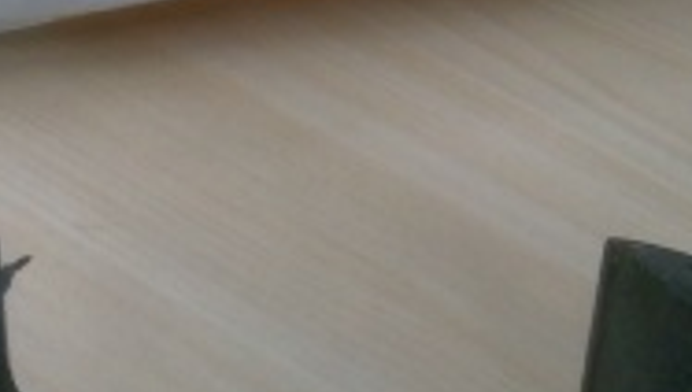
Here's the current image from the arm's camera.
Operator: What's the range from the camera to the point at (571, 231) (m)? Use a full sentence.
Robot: The camera is separated from the point at (571, 231) by 0.171 m.
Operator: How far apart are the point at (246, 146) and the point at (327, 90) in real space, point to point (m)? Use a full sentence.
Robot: From the point at (246, 146) to the point at (327, 90) it is 0.024 m.
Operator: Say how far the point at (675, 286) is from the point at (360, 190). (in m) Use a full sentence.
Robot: The segment joining the point at (675, 286) and the point at (360, 190) has a length of 0.084 m.
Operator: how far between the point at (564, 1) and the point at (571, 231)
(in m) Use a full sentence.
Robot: A string stretched from the point at (564, 1) to the point at (571, 231) would measure 0.066 m.
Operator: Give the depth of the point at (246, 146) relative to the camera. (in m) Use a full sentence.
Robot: The depth of the point at (246, 146) is 0.167 m.
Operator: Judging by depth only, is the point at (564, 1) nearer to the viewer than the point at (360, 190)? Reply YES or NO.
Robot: NO
